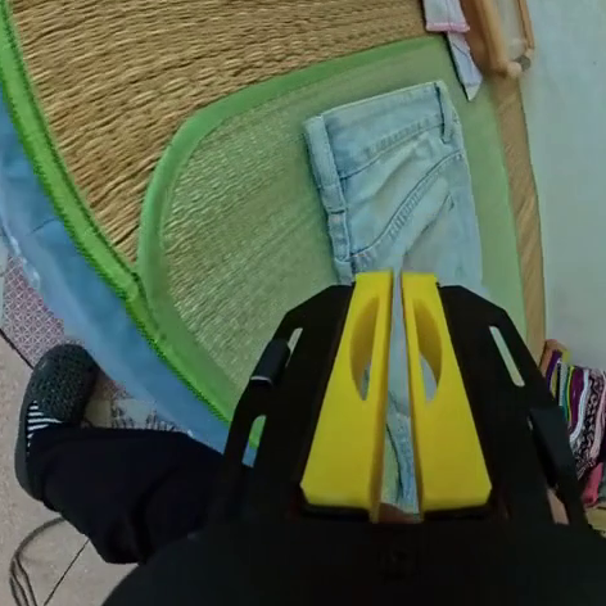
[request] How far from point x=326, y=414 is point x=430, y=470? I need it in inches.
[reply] 1.0 inches
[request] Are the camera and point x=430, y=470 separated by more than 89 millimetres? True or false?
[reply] False
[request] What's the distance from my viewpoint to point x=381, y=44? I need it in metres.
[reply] 0.344 metres
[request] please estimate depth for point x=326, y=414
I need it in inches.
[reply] 3.1 inches
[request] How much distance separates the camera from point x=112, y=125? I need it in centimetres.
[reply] 17.4 centimetres
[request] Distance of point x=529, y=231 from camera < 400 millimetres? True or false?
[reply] False
